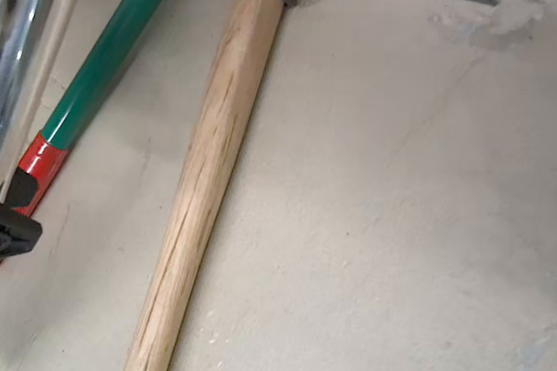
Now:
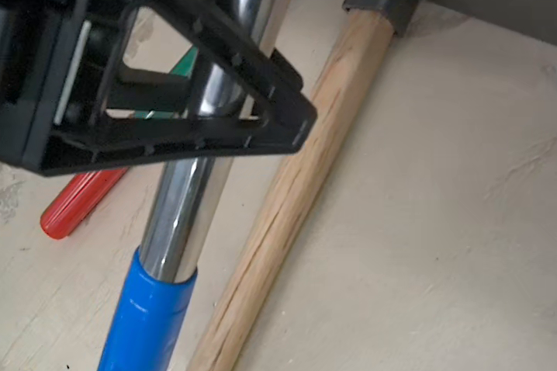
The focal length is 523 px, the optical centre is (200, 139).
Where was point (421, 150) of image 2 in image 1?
[323, 123]
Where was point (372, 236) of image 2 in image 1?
[285, 220]
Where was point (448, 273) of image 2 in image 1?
[359, 248]
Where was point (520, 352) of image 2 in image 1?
[434, 319]
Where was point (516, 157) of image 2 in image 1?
[412, 116]
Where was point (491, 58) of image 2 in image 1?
[380, 16]
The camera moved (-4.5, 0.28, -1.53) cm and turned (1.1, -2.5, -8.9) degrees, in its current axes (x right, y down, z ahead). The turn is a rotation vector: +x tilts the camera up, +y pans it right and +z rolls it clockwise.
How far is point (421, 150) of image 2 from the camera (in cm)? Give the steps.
In image 1: (323, 123)
Lens distortion: small
Corrected for the turn = (323, 123) rotated by (-1.1, 2.5, 8.9) degrees = (347, 154)
Disparity in x = 347 - 421 = -74 px
Pixels from centre = 347 - 200 = 147 px
Depth = (focal length · move right - pixels from centre · move ahead) / disparity = (523 · (-4.5) - 147 · (-1.53)) / (-74) = (-2353.5 - (-224.91)) / (-74) = -2128.59 / (-74) = 28.8 cm
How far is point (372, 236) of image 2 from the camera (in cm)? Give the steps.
In image 1: (285, 220)
Lens distortion: small, but non-square pixels can throw off triangulation
Estimated depth ≈ 28.4 cm
